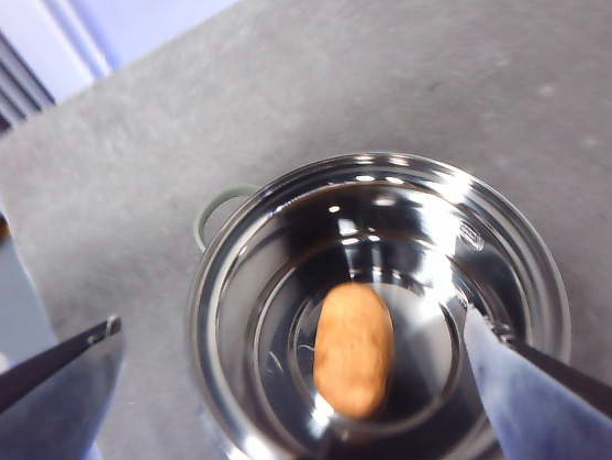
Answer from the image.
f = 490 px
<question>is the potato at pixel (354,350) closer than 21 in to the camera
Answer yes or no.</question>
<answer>Yes</answer>
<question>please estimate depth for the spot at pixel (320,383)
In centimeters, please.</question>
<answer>Roughly 33.8 cm</answer>
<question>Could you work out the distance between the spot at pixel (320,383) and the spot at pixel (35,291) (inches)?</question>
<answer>Roughly 15.2 in</answer>
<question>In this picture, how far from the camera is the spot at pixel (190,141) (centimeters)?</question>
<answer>Roughly 61.0 cm</answer>
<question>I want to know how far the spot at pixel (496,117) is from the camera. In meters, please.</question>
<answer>Roughly 0.549 m</answer>
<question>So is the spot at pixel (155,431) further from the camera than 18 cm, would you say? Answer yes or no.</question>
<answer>Yes</answer>
